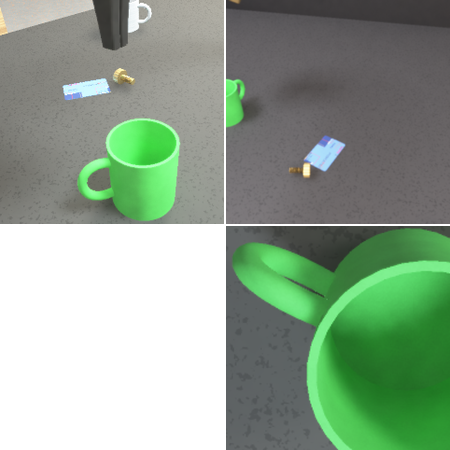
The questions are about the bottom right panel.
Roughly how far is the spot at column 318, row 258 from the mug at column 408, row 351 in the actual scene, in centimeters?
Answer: 5.7 centimeters
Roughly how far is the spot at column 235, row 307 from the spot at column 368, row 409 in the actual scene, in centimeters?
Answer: 7.8 centimeters
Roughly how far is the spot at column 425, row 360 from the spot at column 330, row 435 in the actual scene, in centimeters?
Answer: 8.9 centimeters
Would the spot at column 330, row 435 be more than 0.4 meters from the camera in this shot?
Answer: no
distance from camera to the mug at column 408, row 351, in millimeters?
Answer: 281 millimeters
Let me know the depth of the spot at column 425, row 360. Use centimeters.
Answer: 28.2 centimeters
